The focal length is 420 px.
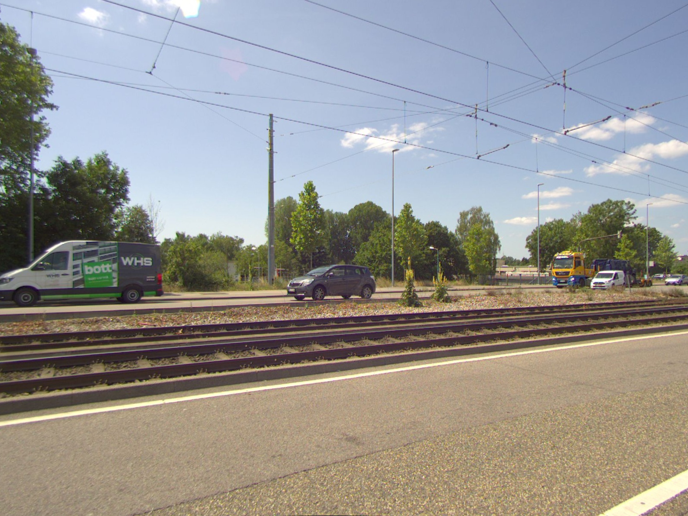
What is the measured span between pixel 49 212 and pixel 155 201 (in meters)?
5.52

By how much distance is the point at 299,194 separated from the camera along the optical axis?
3410 cm

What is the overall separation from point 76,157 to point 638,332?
26465mm

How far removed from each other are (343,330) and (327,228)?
25224 mm

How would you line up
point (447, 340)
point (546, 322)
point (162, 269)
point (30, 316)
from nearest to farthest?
point (447, 340)
point (30, 316)
point (546, 322)
point (162, 269)

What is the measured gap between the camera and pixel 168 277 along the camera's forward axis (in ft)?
61.2

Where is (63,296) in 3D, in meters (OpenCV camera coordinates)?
(-10.94, 1.43, 16.25)

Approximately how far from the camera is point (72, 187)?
70.6 ft

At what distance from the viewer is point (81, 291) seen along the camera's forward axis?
652 inches

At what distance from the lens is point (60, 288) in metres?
16.2

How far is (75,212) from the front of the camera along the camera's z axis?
22.4 meters

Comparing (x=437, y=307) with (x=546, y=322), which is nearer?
(x=546, y=322)

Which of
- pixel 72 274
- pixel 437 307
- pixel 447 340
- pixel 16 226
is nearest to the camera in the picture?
pixel 447 340

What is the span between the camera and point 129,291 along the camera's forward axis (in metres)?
17.7

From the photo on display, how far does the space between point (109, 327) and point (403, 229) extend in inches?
1411

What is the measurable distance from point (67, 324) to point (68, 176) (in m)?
14.8

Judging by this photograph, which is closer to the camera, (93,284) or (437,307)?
(437,307)

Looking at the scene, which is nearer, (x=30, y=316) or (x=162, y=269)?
(x=30, y=316)

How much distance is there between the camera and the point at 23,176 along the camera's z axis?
2267cm

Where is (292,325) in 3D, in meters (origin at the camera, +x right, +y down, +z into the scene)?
(-1.28, 1.61, 10.43)

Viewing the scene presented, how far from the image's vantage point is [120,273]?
1745 centimetres

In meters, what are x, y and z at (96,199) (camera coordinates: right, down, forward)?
(-13.32, -3.01, 22.48)

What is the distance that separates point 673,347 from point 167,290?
17.5 m
